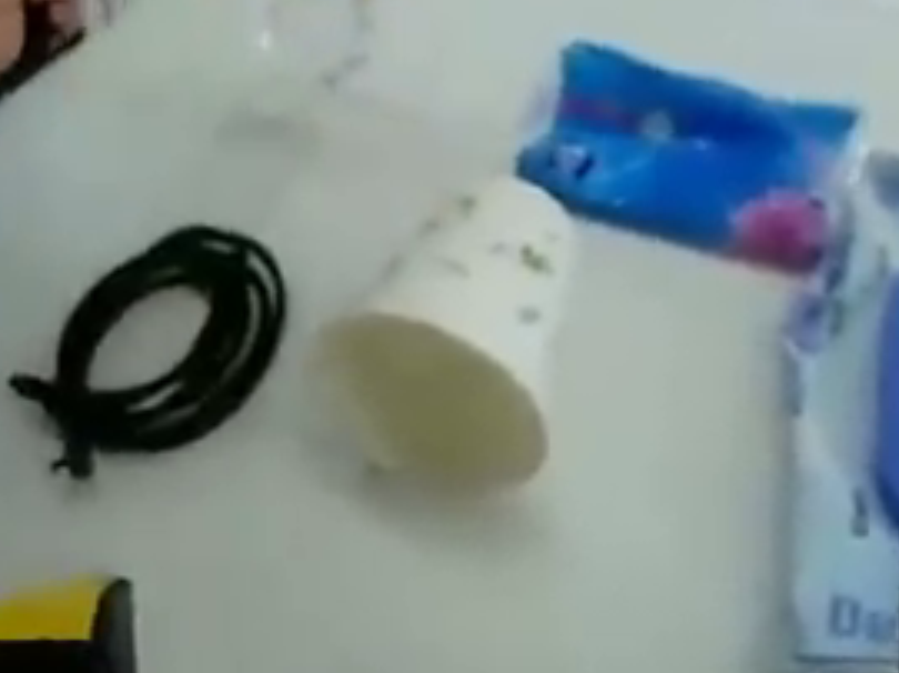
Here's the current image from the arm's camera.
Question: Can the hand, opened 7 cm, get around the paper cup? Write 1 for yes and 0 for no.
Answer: 1

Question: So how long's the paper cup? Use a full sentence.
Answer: Physically, the paper cup is about 8.3 cm in length.

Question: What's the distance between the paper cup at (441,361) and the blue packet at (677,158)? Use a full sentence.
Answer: As the crow flies, the paper cup at (441,361) to the blue packet at (677,158) is 15.4 cm.

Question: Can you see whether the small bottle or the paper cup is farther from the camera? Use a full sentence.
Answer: Of the small bottle and the paper cup, the one sitting further away is the small bottle.

